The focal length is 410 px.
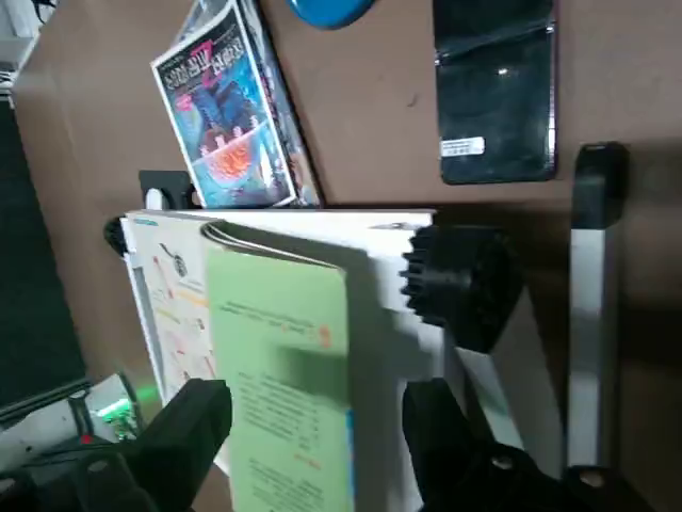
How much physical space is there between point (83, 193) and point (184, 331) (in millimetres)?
901

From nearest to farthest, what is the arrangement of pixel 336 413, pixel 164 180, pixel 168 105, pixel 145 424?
pixel 336 413 → pixel 168 105 → pixel 164 180 → pixel 145 424

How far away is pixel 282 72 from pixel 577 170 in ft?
0.95

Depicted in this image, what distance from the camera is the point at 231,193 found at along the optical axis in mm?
459

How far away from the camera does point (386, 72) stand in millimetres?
308

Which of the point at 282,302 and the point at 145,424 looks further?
the point at 145,424

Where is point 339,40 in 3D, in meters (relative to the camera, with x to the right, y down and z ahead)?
(-0.004, -0.180, 0.334)

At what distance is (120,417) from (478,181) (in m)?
1.29

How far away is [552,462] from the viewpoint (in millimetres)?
225

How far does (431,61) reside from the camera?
0.918 ft

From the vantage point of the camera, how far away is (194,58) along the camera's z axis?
17.46 inches

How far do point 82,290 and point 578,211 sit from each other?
61.93 inches

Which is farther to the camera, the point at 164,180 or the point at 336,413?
the point at 164,180

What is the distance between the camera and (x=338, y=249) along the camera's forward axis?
20.9cm

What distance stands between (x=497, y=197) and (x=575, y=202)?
7.0 centimetres

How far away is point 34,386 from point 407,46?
201.2 cm

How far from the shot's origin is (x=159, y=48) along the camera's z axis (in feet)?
1.85

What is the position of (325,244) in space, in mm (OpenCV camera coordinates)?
(-10, -8, 219)

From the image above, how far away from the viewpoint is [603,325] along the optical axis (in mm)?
211

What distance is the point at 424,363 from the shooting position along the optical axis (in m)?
0.18

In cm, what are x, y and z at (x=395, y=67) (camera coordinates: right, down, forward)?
(3.8, -14.2, 30.2)

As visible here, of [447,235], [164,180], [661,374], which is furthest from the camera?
[164,180]

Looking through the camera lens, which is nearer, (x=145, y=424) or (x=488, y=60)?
(x=488, y=60)
